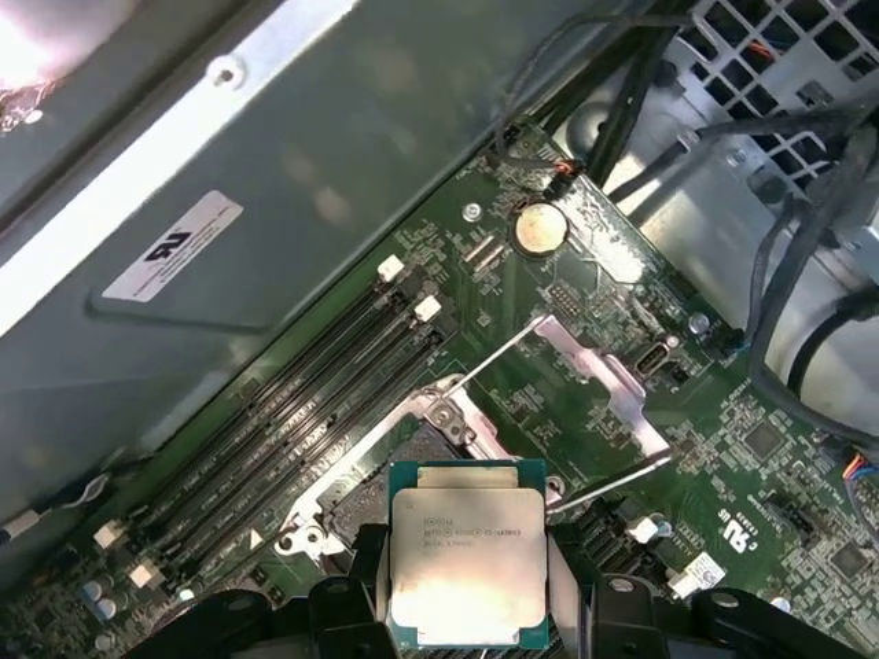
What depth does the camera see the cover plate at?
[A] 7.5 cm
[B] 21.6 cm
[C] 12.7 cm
B
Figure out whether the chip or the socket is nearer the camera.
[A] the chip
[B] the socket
A
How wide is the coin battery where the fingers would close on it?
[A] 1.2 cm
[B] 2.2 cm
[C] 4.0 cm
B
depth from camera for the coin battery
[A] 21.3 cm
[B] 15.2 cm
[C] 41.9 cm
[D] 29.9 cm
A
